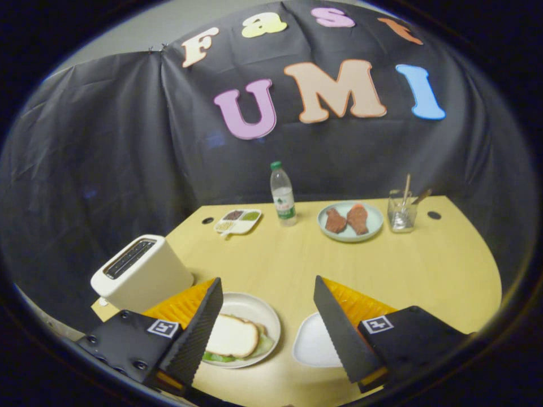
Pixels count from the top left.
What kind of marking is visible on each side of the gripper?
A square black-and-white marker

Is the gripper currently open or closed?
The gripper is open.

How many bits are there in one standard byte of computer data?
Eight bits

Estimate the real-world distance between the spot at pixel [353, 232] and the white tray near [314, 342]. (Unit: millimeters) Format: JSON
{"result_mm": 366}

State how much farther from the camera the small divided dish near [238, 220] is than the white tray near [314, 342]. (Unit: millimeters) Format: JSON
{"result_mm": 447}

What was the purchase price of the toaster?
The price of the toaster cannot be determined from the photo.

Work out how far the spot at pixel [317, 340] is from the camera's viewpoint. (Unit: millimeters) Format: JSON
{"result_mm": 230}

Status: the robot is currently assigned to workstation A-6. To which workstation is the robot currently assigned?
The robot is currently assigned to workstation A-6.

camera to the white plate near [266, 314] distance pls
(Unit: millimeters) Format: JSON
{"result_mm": 290}

